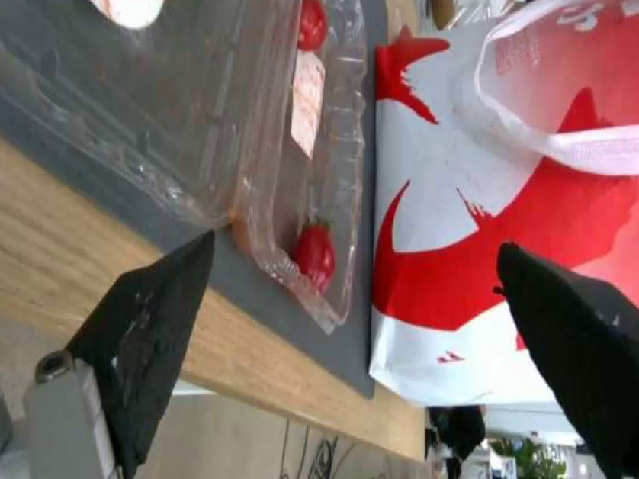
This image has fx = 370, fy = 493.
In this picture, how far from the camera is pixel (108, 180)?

Close to 0.121 metres.

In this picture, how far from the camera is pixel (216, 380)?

Close to 0.165 metres.

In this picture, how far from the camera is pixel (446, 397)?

Close to 0.354 metres.

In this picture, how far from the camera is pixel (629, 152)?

Close to 0.223 metres.

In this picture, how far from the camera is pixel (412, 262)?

Close to 0.315 metres.

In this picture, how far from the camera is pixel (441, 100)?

Close to 0.340 metres.

